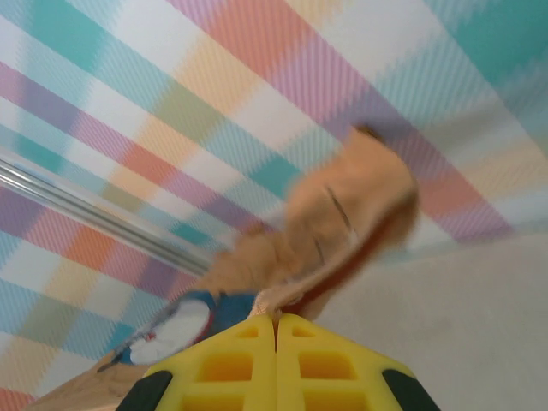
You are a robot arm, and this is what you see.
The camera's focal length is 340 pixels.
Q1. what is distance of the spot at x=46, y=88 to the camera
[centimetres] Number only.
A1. 50.3

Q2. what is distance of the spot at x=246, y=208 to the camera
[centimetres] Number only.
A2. 65.8

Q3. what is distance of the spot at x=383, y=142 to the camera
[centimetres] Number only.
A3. 44.5

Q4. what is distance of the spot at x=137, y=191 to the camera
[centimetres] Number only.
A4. 69.9

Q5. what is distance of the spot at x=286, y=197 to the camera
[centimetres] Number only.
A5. 59.7

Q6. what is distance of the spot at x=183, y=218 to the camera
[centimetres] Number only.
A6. 75.7

